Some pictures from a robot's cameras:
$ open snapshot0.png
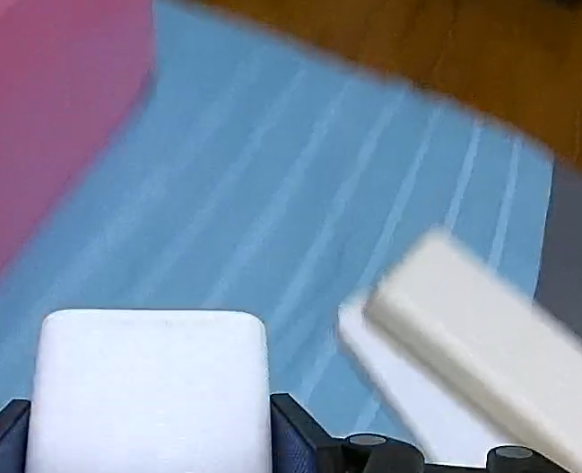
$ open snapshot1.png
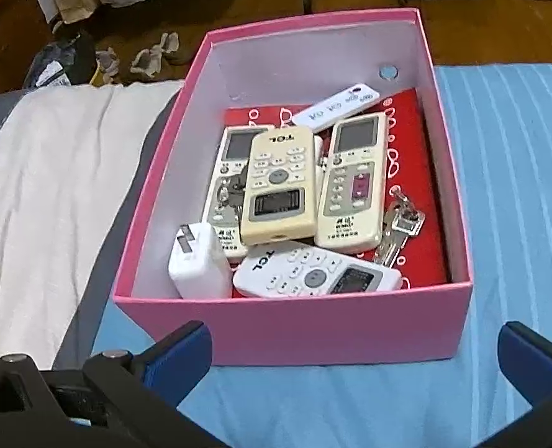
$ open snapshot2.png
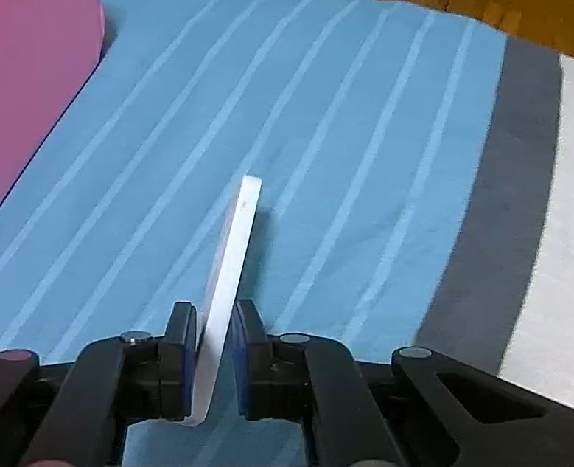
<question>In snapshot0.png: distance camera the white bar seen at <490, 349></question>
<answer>9.4in.</answer>
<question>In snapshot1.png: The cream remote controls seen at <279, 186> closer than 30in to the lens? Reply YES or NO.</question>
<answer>YES.</answer>
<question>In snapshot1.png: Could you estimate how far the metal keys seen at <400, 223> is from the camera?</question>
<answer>13.5in.</answer>
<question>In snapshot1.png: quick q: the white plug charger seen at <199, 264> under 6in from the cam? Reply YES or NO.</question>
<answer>NO.</answer>
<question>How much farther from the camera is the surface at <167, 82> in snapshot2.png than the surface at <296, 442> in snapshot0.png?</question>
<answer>6.0in.</answer>
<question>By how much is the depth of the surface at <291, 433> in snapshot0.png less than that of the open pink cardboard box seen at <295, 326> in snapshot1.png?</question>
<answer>5.7in.</answer>
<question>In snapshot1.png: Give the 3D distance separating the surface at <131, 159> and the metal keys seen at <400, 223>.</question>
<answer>12.5in.</answer>
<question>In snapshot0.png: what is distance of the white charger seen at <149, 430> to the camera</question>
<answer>4.7in.</answer>
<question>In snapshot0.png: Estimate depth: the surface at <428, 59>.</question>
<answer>43.8in.</answer>
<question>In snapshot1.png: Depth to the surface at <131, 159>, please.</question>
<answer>20.1in.</answer>
